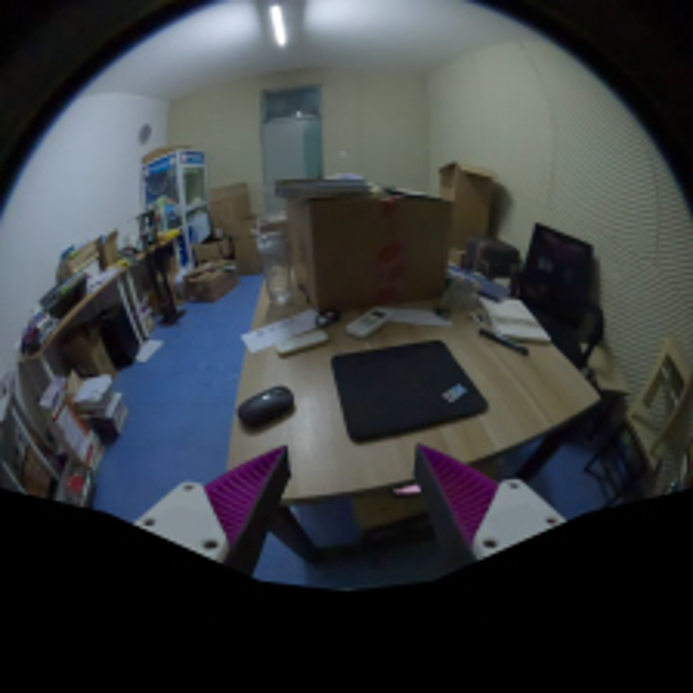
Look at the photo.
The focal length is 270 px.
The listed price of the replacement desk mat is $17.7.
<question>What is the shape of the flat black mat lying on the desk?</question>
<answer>Rectangular with rounded corners</answer>
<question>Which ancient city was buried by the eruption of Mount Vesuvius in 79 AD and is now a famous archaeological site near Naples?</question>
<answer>Pompeii</answer>
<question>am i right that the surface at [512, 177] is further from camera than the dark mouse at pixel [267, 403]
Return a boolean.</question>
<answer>true</answer>
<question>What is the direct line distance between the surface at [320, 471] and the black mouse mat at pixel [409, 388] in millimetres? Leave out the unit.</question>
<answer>223</answer>
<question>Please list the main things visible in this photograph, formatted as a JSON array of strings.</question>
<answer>["desk", "computer mouse", "mouse mat", "cardboard boxes", "papers", "pen", "clear container", "shelves", "chair", "door", "ceiling light", "gripper fingers"]</answer>
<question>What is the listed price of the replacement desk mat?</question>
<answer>The listed price of the replacement desk mat is $17.7.</answer>
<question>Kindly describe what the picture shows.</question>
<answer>The picture shows a wide-angle view of a cluttered room with a blue floor, in which two gripper fingers point towards a wooden desk holding a mouse, a black mat, papers and a large cardboard box.</answer>
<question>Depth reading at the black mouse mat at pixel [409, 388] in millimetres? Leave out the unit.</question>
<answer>480</answer>
